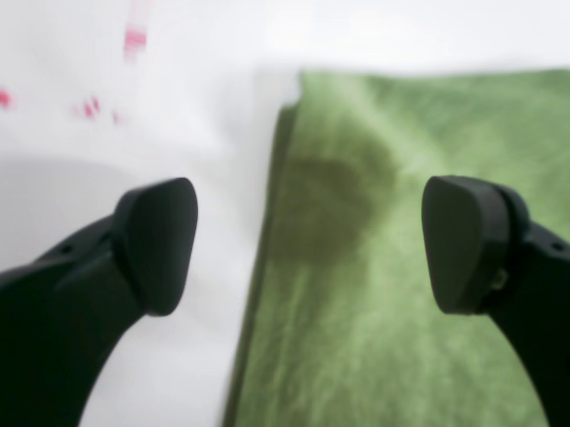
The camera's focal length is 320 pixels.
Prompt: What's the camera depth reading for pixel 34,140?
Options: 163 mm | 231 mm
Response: 163 mm

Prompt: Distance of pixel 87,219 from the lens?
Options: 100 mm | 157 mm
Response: 157 mm

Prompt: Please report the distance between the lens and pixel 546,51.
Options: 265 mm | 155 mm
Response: 155 mm

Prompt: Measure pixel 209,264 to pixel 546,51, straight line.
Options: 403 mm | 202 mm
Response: 202 mm

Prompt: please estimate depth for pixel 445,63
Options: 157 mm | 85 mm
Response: 157 mm

